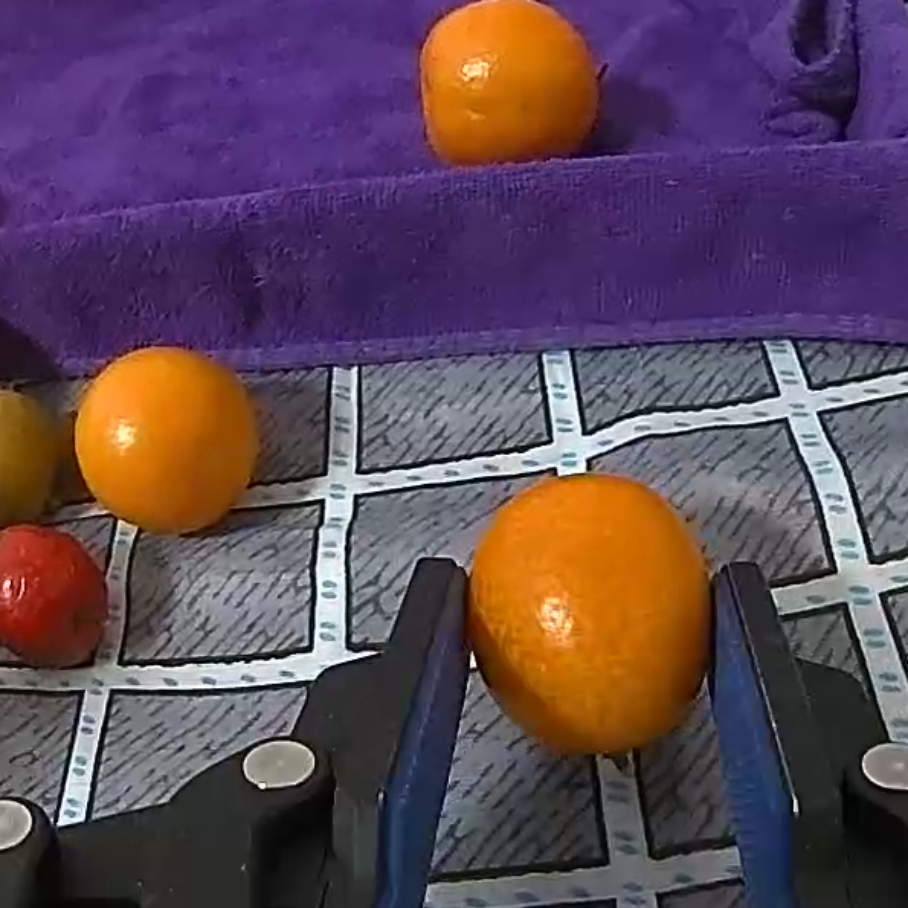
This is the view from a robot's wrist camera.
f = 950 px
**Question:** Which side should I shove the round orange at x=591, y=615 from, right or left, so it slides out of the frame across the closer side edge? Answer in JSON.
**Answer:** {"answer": "left"}

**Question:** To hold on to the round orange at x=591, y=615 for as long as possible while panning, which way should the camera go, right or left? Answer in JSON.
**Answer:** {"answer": "right"}

